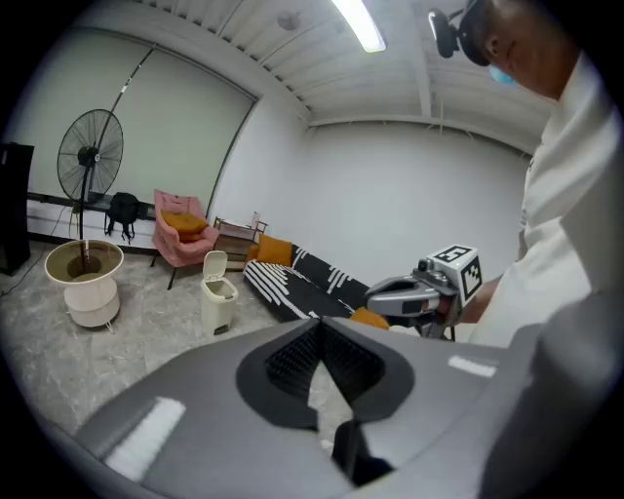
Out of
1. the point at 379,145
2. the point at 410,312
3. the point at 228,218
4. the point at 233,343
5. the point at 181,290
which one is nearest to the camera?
the point at 233,343

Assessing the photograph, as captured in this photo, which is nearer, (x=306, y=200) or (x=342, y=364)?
(x=342, y=364)

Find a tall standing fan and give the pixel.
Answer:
(91, 145)

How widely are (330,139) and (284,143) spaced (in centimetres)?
74.2

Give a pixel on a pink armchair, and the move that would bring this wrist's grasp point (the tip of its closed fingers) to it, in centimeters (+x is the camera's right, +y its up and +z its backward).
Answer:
(188, 252), offset (-125.1, 1.2, -106.2)

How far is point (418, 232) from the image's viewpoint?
4.215ft

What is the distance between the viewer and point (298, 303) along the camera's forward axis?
4.061ft

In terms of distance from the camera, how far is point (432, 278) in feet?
0.57

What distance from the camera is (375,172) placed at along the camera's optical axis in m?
1.57

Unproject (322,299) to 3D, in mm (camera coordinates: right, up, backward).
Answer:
(68, -521, -1440)

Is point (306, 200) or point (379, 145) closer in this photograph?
point (379, 145)

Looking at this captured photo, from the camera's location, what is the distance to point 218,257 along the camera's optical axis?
1.01 metres

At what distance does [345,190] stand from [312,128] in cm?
157.0

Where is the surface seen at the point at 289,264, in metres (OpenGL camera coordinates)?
(-0.370, -0.224, -2.021)

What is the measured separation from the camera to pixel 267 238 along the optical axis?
1.83 m

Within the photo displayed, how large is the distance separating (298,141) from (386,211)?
195.6cm

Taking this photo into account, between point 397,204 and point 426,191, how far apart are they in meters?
0.34

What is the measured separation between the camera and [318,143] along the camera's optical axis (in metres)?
2.13

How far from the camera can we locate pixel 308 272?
6.149ft
